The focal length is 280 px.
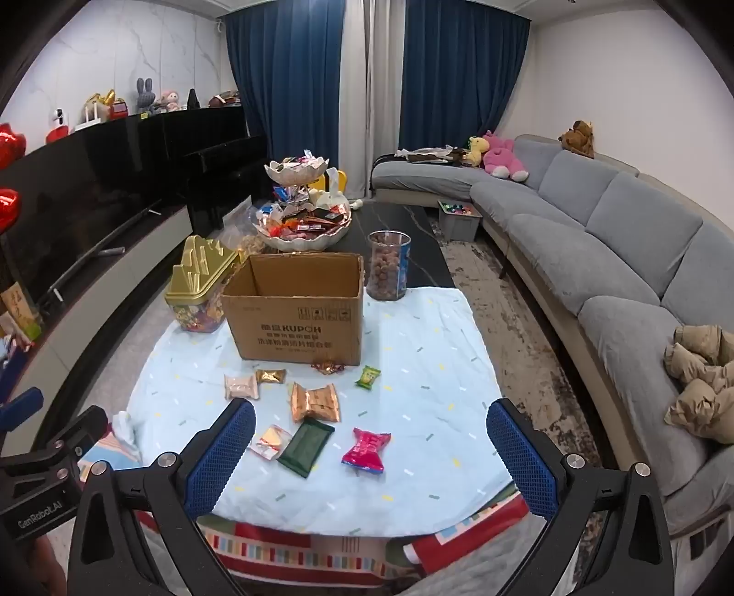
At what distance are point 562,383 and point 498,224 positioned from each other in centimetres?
92.7

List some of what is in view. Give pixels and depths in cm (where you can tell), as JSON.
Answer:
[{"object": "small clear-and-red sachet", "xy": [271, 441]}, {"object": "cardboard box", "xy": [293, 317], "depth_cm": 43.3}]

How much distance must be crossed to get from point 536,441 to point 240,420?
0.338 ft

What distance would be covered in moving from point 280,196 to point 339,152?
5.606 feet

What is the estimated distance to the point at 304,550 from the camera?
34.6 centimetres

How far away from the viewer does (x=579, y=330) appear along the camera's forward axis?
804mm

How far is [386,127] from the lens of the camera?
91.69 inches

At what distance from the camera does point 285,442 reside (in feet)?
1.256

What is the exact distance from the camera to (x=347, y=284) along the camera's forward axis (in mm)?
564

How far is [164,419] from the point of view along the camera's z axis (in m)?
0.384

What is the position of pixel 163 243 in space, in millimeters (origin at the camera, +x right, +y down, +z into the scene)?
(-1268, -438, 1344)

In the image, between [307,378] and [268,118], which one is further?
[268,118]

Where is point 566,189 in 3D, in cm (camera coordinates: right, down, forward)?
(134.9, -87.2, 147.3)

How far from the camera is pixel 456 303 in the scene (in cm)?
65.5

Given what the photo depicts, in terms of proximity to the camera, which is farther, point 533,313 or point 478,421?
point 533,313

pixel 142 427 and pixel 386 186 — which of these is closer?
pixel 142 427

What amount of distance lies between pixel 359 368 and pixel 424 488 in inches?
9.57

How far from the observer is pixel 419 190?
1937 mm
